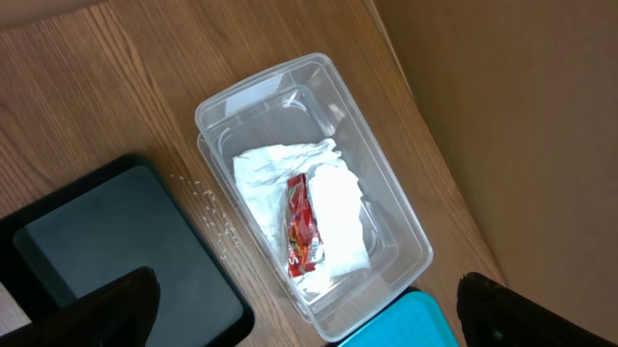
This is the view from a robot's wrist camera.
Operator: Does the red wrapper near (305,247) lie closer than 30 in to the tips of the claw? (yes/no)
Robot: yes
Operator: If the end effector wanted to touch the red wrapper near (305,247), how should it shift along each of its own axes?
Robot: left: 0.2 in, down: 7.7 in, forward: 10.1 in
